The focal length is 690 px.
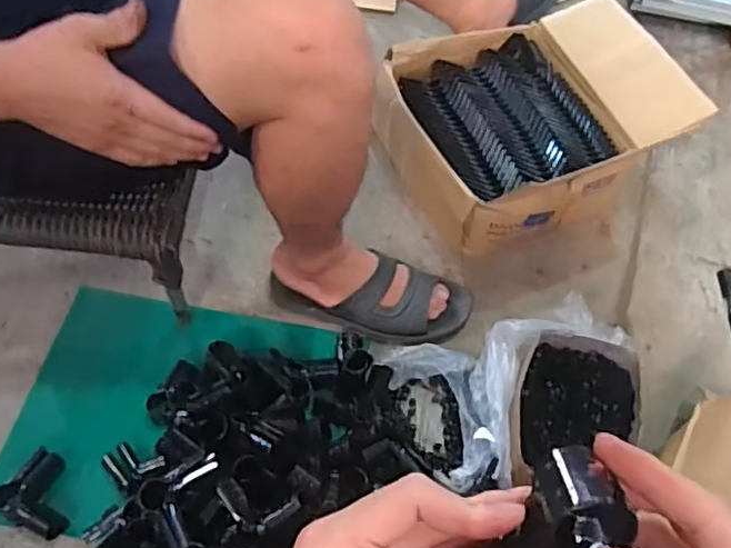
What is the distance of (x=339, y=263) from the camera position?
901 millimetres

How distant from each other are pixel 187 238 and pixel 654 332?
27.65 inches

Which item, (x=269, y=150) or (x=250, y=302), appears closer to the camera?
(x=269, y=150)

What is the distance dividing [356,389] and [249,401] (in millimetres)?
133

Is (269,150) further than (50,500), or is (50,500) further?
(50,500)

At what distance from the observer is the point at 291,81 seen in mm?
565

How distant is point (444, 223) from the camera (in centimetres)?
102.1

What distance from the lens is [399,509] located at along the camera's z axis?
27.8 centimetres

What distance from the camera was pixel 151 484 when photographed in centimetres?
71.7

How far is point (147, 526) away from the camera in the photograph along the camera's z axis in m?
0.706

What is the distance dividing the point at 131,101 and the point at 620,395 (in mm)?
662

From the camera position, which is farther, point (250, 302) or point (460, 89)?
point (460, 89)

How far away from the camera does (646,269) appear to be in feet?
3.450

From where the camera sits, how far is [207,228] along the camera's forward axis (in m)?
1.037

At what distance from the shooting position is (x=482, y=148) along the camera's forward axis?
102.9 centimetres

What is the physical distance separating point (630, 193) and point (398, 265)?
45.1 cm

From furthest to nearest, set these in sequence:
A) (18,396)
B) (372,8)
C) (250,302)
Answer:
1. (372,8)
2. (250,302)
3. (18,396)

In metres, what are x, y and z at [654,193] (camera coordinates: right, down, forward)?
(0.488, -0.135, 1.144)

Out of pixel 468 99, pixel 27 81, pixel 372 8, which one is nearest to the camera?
pixel 27 81

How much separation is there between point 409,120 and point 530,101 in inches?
8.73

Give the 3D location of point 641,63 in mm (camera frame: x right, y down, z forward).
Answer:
(435, -330, 1073)

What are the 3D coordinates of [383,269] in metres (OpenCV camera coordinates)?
(0.025, -0.006, 0.934)

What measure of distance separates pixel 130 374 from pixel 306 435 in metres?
0.271
